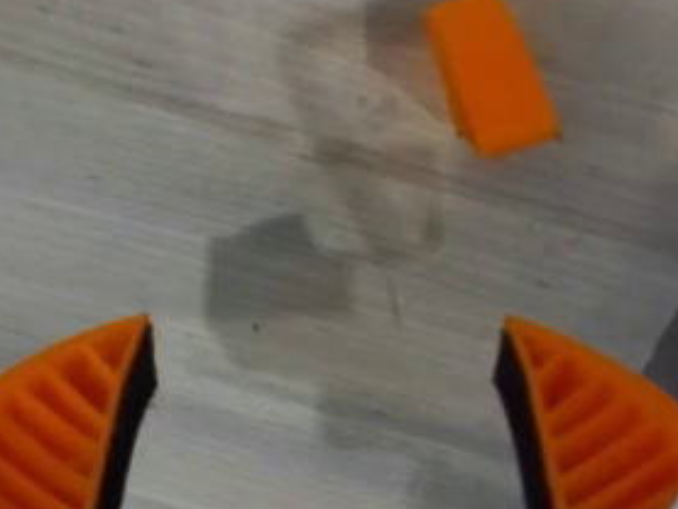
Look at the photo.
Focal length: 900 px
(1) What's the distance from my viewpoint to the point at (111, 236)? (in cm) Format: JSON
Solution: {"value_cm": 31.4}
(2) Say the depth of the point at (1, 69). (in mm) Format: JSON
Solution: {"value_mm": 303}
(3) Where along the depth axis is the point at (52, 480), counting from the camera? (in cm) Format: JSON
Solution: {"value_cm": 12.9}
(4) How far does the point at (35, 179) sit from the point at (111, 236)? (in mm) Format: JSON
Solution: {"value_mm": 33}
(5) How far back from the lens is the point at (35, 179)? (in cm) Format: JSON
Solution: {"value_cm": 31.1}
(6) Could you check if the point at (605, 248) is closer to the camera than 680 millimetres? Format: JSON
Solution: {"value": true}
